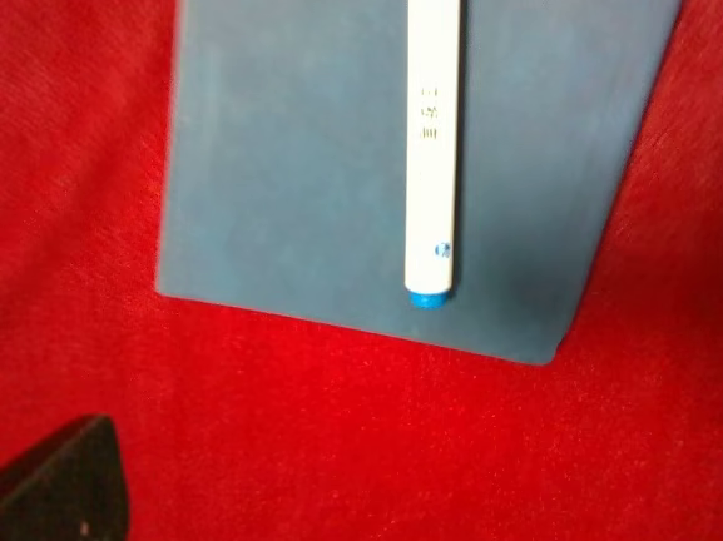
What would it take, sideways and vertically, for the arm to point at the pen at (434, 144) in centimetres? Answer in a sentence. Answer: The sideways and vertical offset from the gripper's axis to the pen at (434, 144) is 0.6 centimeters to the right and 1.9 centimeters up.
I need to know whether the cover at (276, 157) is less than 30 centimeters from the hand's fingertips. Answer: Yes
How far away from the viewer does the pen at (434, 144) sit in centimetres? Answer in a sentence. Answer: The photo places the pen at (434, 144) at a depth of 24.7 centimeters.
